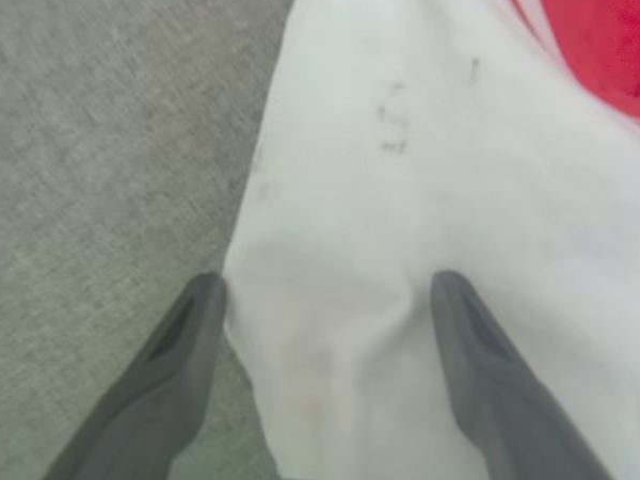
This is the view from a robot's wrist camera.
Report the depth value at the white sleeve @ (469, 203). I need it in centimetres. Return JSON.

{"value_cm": 10.7}

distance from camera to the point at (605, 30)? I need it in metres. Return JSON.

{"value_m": 0.111}

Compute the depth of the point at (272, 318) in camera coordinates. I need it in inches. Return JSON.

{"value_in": 4.3}

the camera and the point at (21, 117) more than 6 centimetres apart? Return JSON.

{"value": true}

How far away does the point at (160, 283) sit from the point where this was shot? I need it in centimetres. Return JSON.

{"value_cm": 11.2}

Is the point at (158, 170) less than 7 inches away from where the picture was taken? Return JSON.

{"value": true}

